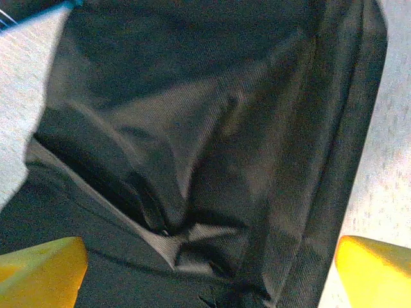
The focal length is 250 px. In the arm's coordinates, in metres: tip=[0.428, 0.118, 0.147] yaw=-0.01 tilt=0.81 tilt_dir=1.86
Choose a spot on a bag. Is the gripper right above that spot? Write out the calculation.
Bag: pixel (211, 128)
Spot straight below the gripper: (246, 243)
Gap right in the image: about -0.012 m
Gap up in the image: about 0.068 m
Image right, in the arm's axes = (cos(yaw), sin(yaw)) = (cos(-0.01), sin(-0.01)) = (1.000, -0.010)
Image up, in the arm's axes = (-sin(yaw), cos(yaw)) = (0.010, 1.000)
Move = gap right * image right + gap up * image up = -0.012 * (1.000, -0.010) + 0.068 * (0.010, 1.000) = (-0.011, 0.068) m
Target = tip + move = (0.428, 0.118) + (-0.011, 0.068) = (0.417, 0.186) m
Length of the move = sqrt((-0.011)^2 + 0.068^2) = 0.069 m
Lined up (within 0.02 m)? 0.069 >= 0.02, so no
